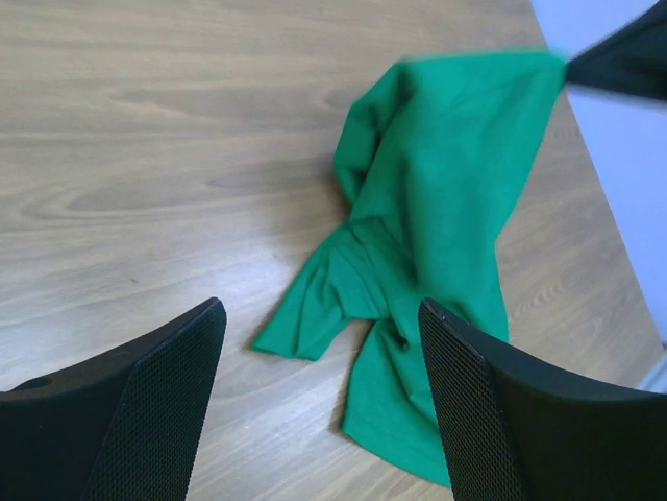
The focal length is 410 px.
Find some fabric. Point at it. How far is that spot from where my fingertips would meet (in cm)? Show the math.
Where the fingertips would meet: pixel (320, 300), depth ≈ 14.9 cm
Fabric: pixel (439, 146), depth ≈ 29.2 cm
Forward = object depth - fingertip depth = 29.2 - 14.9 = 14.3 cm
Right of the fingertips ≈ 8.0 cm
Down from the fingertips ≈ -9.5 cm
Distance = √(forward² + right² + down²) = √(14.3² + 8.0² + (-9.5)²) = 18.9 cm
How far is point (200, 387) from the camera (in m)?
0.124
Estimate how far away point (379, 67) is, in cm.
46.3
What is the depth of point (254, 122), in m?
0.353
